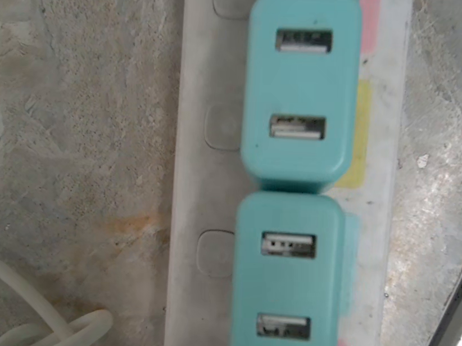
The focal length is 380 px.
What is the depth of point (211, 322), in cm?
13.7
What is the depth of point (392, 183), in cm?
12.9
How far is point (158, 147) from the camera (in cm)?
16.5
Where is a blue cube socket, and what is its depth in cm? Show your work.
Location: (305, 24)
Endpoints: (245, 86), (356, 94)
Apparent size = sqrt((356 - 245)^2 + (94 - 86)^2) = 111 px
Real size ≈ 2.5 cm
Distance = focal length * real size / apparent size = 380 * 2.5 / 111 = 8.6 cm
